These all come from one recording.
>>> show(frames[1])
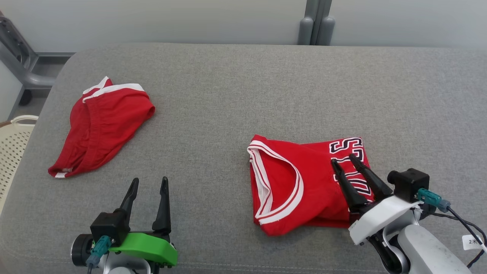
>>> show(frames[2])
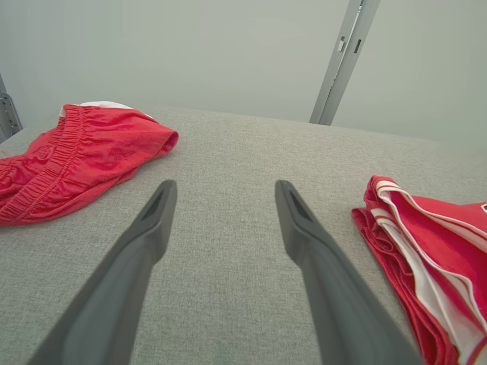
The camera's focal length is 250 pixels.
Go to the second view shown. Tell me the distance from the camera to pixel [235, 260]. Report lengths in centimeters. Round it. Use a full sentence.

The photo places pixel [235, 260] at a depth of 21 cm.

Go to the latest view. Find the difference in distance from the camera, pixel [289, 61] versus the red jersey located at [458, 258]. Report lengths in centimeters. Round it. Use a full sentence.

The additional distance from the camera to pixel [289, 61], beyond the red jersey located at [458, 258], is 48 cm.

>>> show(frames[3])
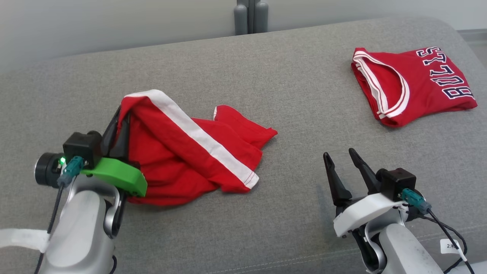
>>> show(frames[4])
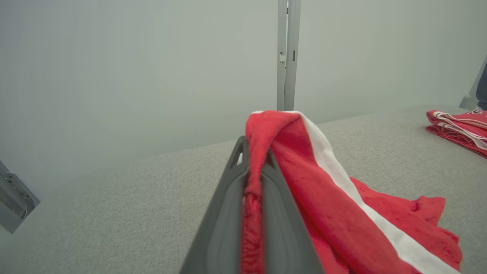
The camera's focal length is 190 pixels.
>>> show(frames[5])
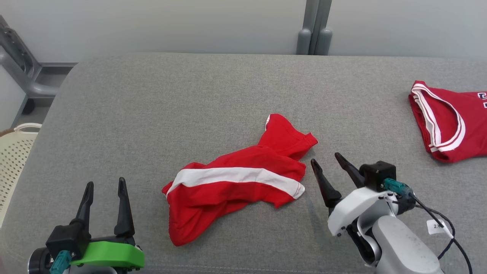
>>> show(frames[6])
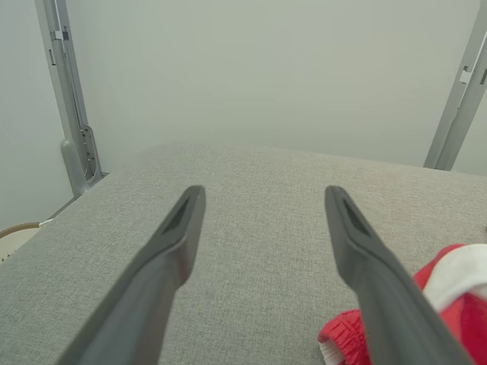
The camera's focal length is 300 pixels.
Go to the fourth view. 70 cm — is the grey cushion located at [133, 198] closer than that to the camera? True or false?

True.

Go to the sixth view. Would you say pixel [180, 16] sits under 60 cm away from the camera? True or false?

False.

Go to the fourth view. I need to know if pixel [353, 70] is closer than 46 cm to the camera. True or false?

False.

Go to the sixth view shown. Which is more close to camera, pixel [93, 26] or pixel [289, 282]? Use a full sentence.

Between pixel [93, 26] and pixel [289, 282], the one that comes first in depth is pixel [289, 282].

